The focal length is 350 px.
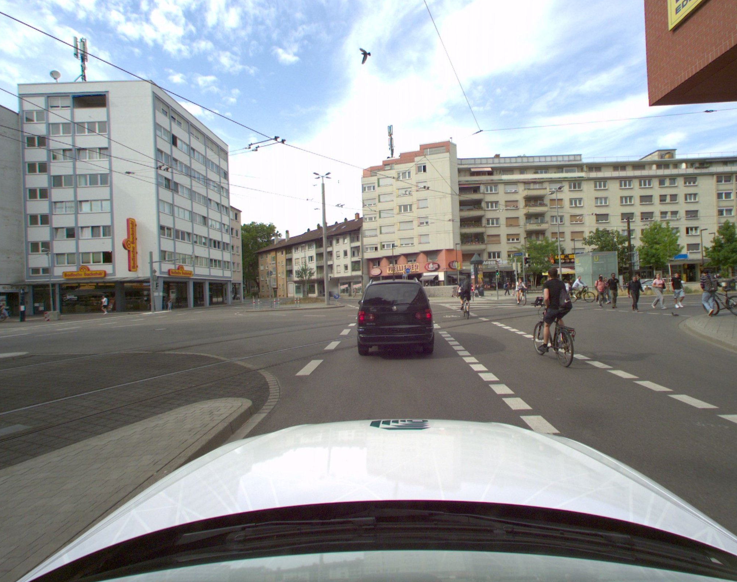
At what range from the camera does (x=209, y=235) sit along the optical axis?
168 feet

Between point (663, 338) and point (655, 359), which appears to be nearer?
point (655, 359)

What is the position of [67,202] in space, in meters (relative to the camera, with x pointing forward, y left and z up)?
(40.85, 32.29, 9.51)

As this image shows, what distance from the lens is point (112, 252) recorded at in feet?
133

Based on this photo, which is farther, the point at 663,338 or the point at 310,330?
the point at 310,330

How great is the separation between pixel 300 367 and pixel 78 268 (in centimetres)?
4473

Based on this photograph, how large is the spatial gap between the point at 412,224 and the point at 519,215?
17678 mm

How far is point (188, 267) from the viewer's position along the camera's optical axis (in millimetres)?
46008

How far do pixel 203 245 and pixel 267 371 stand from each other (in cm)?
4808

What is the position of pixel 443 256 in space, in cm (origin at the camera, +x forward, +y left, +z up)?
(5419, -1183, 539)

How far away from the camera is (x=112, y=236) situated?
40.4 meters

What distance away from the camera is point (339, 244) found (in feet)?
238

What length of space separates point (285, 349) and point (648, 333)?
10229 millimetres

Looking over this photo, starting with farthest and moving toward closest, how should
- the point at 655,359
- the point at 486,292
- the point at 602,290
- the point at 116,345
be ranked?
1. the point at 486,292
2. the point at 602,290
3. the point at 116,345
4. the point at 655,359

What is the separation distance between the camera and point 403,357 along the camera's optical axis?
7.65 m

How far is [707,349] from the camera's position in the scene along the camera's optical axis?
7289 millimetres

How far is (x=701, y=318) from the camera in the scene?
437 inches

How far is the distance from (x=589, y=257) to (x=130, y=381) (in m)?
40.5

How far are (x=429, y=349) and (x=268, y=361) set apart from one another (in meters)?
3.55

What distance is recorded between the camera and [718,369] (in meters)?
5.73

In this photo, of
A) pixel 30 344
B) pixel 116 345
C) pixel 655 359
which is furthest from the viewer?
pixel 30 344

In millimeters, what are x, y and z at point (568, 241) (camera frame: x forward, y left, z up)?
(56020, -33402, 8018)

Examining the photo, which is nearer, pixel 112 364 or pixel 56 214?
pixel 112 364
